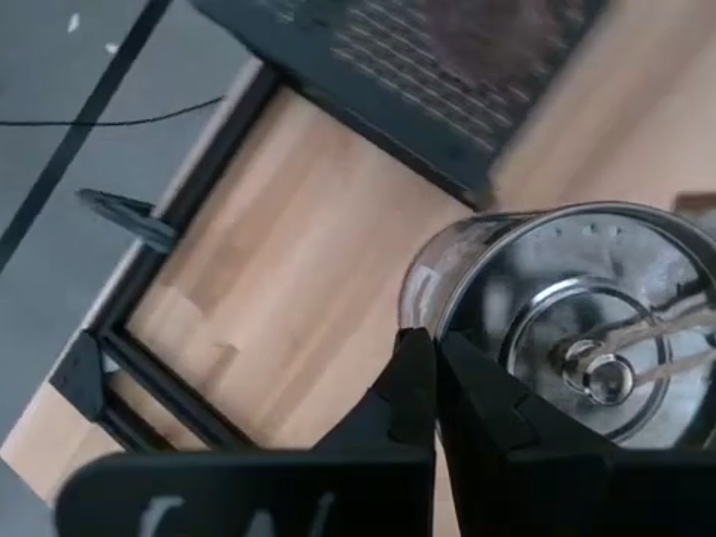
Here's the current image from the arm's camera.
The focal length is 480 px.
<question>Seen from the camera, which is farther off, the point at [674, 96] or the shiny silver candle stick holder located at [591, 328]?</question>
<answer>point at [674, 96]</answer>
<question>checking depth order, the point at [393, 46] or the point at [66, 132] nearer the camera?</question>
<answer>point at [393, 46]</answer>
<question>Less than 9 inches from the camera: is that where the point at [234, 197] is? (yes/no)</question>
<answer>No</answer>
<question>How far does the point at [342, 118] lie from the point of view of this shot? (Unit: inches)</question>
<answer>16.6</answer>
<question>Report the depth value at the point at [145, 325]. (Unit: inches)</question>
<answer>18.1</answer>
